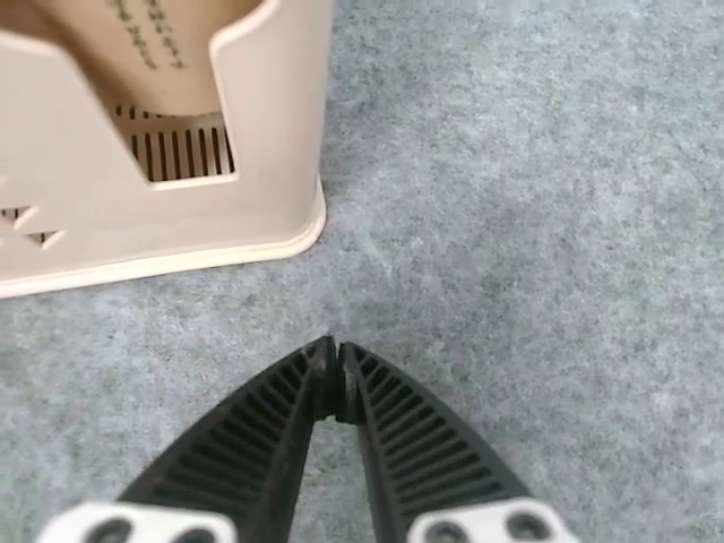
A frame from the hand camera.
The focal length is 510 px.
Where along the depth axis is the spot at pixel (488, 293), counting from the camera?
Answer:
The depth is 18.3cm.
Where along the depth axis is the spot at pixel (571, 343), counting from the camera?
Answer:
The depth is 17.9cm.
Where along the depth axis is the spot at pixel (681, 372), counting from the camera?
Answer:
The depth is 17.8cm.
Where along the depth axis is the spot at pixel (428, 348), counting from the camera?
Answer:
The depth is 17.5cm.
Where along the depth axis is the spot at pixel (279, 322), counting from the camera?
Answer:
The depth is 17.4cm.
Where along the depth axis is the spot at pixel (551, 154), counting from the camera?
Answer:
The depth is 20.4cm.
